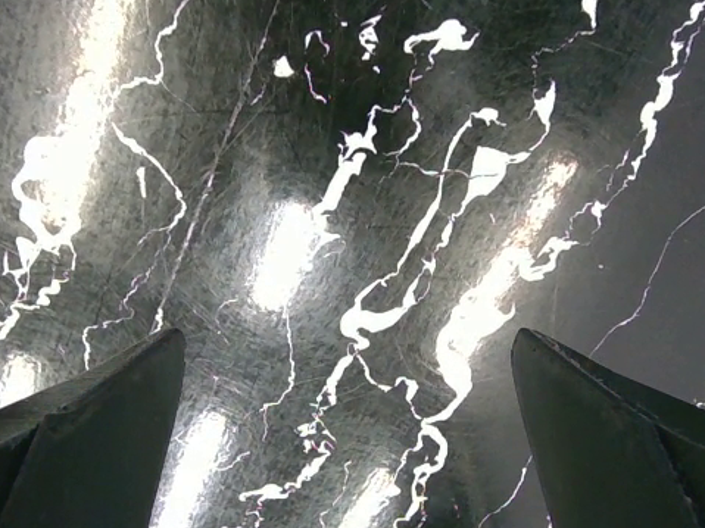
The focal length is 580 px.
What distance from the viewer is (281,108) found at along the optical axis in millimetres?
198

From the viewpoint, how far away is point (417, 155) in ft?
0.674

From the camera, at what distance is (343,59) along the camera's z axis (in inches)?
7.55

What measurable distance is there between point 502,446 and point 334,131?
0.160 metres

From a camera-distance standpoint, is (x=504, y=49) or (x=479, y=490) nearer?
(x=504, y=49)

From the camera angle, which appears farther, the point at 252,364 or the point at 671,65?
the point at 252,364

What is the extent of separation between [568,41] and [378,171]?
3.01 inches

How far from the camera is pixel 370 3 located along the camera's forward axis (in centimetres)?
18.5

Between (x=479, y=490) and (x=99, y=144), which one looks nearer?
(x=99, y=144)

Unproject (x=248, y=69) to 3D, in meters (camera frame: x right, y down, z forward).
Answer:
(-0.035, -0.065, 0.192)

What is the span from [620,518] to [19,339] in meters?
0.227

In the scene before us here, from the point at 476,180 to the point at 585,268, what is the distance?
5.8 centimetres

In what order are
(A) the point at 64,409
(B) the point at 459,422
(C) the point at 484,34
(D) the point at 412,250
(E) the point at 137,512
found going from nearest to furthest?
1. (A) the point at 64,409
2. (E) the point at 137,512
3. (C) the point at 484,34
4. (D) the point at 412,250
5. (B) the point at 459,422

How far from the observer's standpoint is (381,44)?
190 millimetres

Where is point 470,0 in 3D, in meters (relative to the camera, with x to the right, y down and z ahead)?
(0.038, -0.085, 0.185)

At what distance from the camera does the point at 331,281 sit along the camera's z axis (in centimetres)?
22.5

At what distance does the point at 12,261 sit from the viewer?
0.218m

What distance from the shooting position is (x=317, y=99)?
0.197 meters

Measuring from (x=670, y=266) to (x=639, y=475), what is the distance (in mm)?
167

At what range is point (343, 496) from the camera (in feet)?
0.889

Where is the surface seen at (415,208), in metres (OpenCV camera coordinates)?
(0.023, -0.021, 0.213)

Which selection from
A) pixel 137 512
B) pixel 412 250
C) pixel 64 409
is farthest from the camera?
pixel 412 250

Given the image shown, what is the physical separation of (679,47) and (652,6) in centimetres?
1.7
